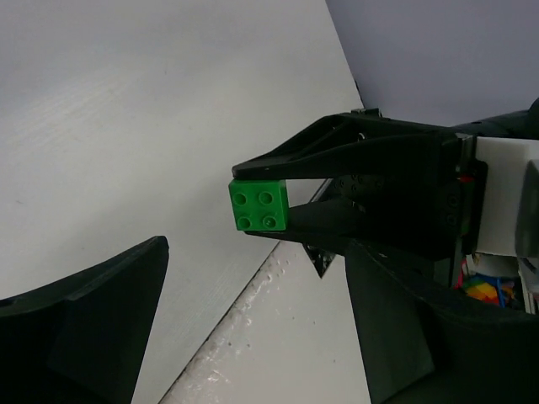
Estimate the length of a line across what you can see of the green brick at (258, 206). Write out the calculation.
True size ≈ 3.1 cm
Edge pixels: (258, 181), (258, 230)
Size in the image = 230 − 181 = 49 px
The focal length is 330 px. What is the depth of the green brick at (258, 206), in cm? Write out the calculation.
Distance from the camera = focal length × true size / size in the image = 330 × 3.1 / 49 = 20.9 cm
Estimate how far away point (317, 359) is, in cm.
59.7
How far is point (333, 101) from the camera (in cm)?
62.2
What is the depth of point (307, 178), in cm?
18.6
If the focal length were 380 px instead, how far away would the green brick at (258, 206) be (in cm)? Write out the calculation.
Distance from the camera = focal length × true size / size in the image = 380 × 3.1 / 49 = 24.0 cm
